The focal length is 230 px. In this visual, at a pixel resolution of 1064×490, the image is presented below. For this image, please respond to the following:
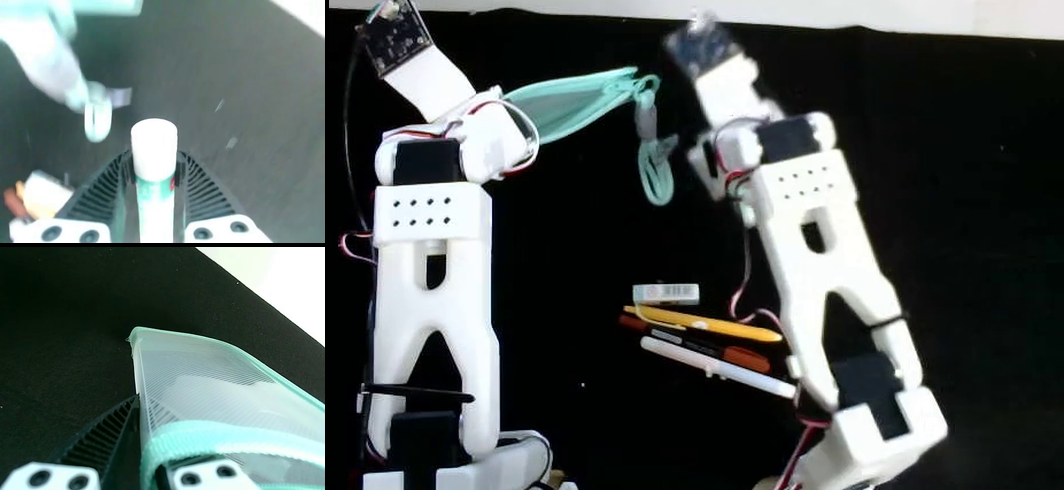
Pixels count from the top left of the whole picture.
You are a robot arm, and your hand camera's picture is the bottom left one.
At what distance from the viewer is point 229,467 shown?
75mm

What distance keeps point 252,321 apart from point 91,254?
0.23 metres

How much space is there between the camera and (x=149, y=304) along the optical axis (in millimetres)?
279

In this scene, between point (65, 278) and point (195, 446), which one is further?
point (65, 278)

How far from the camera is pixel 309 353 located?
13.79 inches

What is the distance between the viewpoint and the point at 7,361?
0.22 m

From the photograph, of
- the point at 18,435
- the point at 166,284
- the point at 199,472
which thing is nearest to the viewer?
the point at 199,472

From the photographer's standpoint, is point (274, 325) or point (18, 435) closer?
point (18, 435)

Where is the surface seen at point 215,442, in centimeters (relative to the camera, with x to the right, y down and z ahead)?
(2.3, 3.0, 9.0)

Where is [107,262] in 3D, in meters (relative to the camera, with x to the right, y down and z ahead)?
(-0.058, -0.120, 0.270)

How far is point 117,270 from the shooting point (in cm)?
27.3

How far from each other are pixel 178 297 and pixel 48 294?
15.0 centimetres

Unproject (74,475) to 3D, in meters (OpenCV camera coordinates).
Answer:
(-0.025, 0.034, 0.071)

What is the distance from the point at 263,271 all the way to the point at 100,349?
26.4 cm

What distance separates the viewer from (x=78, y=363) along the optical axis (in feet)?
0.80

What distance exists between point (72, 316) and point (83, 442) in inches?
7.43

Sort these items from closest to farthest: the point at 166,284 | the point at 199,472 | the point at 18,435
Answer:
1. the point at 199,472
2. the point at 18,435
3. the point at 166,284

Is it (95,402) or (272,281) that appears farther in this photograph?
(272,281)

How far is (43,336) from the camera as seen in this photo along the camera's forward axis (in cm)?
23.6

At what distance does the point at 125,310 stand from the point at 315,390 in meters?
0.30

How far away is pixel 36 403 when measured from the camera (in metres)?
0.23

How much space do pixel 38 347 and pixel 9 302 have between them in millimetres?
53

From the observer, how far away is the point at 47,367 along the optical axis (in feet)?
0.76
